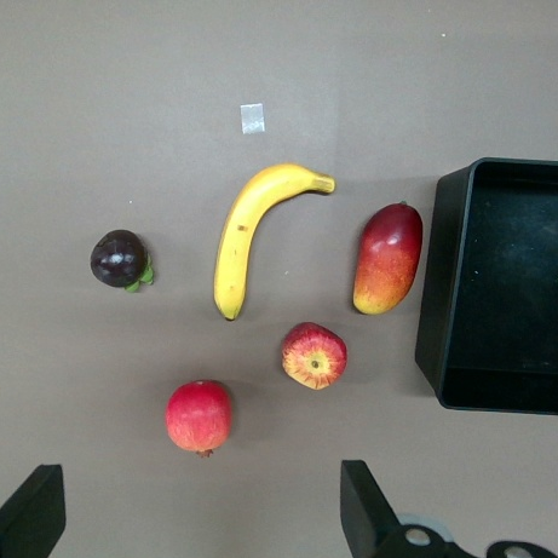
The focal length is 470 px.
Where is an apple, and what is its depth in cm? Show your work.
Pixel: (315, 357)
Endpoints: (284, 341), (343, 371)
Size in pixels = sqrt((343 - 284)**2 + (371 - 341)**2) = 66 px
Actual size ~ 7.0 cm
Distance from the camera = focal length * actual size / size in pixels = 470 * 7.0 / 66 = 49.8 cm
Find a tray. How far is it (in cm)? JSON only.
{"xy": [431, 291], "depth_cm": 50.5}
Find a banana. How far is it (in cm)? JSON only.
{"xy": [247, 235], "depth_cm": 49.9}
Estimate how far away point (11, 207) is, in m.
0.536
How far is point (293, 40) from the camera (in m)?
0.491
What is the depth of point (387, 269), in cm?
48.2
